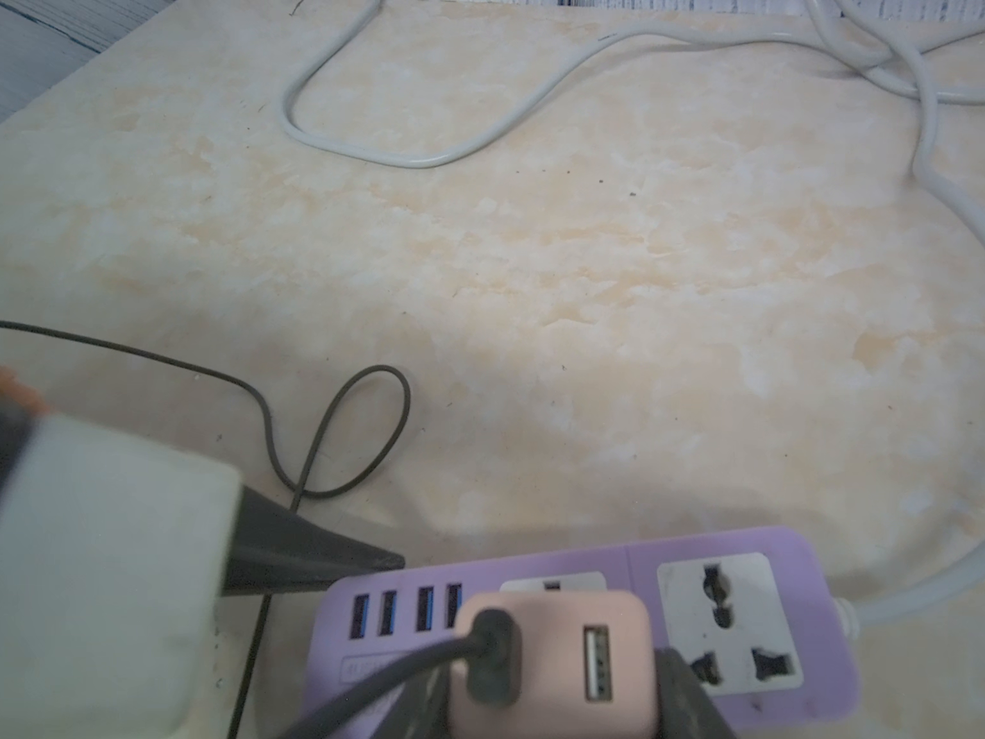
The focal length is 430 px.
How far should the end effector advance along its axis to be level with the power strip at <735, 594>?
Answer:
2.2 cm
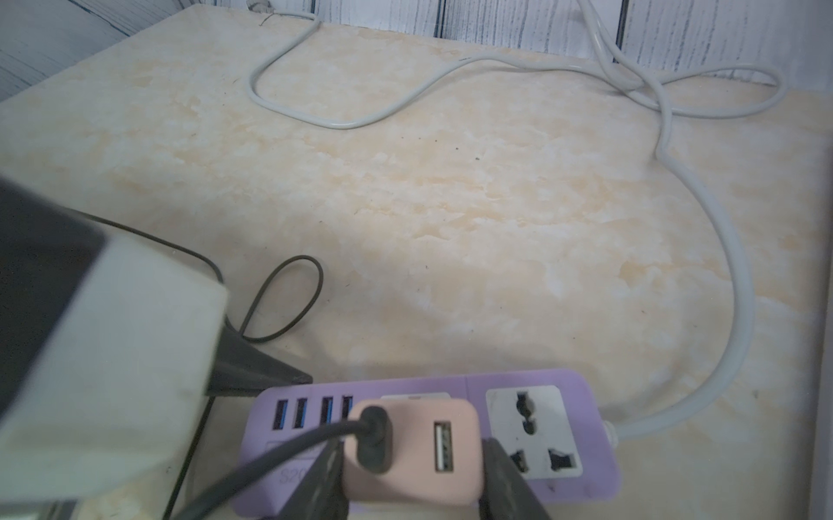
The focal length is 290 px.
How far should the end effector advance along its axis to be level with the power strip at <536, 407>?
Answer:
2.0 cm
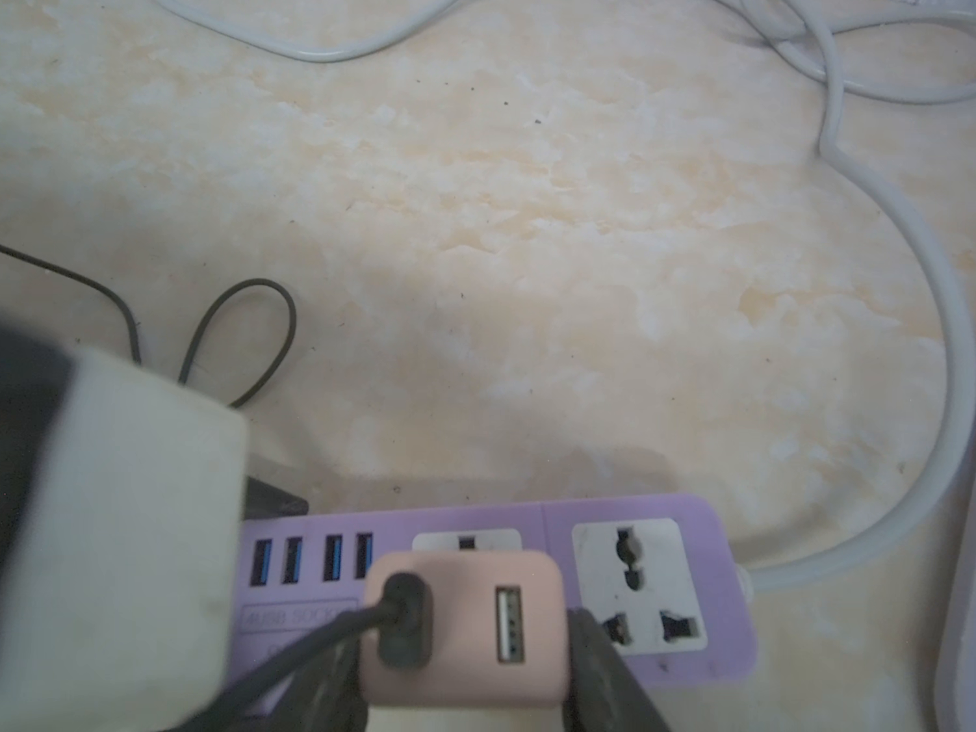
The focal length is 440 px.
How far should the end effector advance along its axis to be level with the power strip at <639, 551>?
Answer:
2.4 cm
